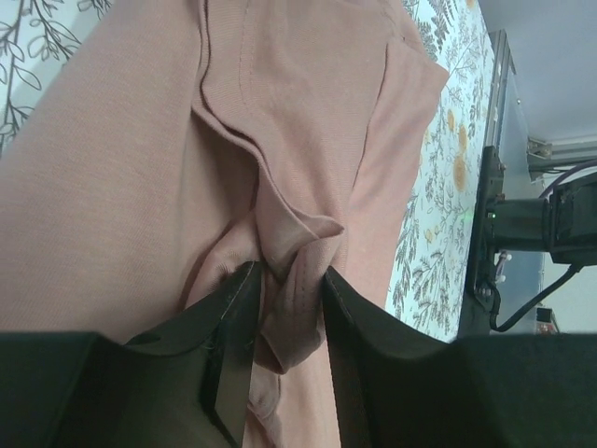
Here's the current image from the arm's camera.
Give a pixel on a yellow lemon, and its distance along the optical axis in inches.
The camera can't see the yellow lemon from here.
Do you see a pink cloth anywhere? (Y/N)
Y
